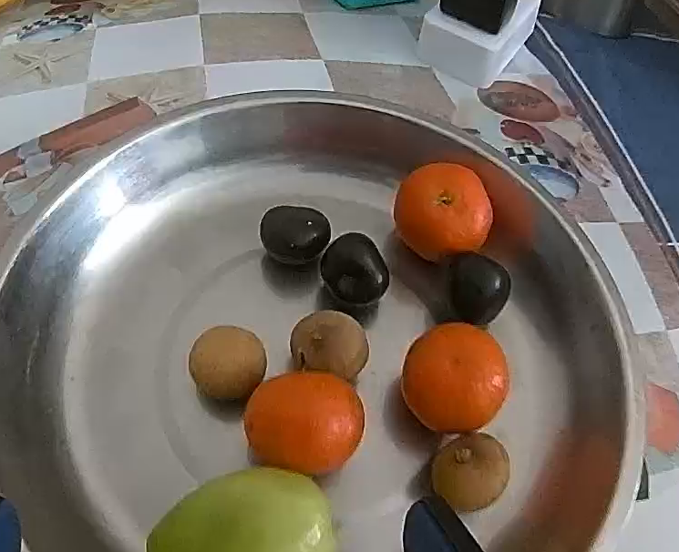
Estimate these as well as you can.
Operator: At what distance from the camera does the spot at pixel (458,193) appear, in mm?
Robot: Approximately 212 mm.
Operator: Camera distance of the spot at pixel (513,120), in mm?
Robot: 300 mm from the camera.
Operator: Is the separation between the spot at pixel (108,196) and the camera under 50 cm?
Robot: Yes.
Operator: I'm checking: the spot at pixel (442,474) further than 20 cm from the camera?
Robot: No.
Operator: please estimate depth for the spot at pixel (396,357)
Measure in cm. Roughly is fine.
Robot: That's 21 cm.
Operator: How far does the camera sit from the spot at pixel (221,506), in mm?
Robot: Close to 137 mm.
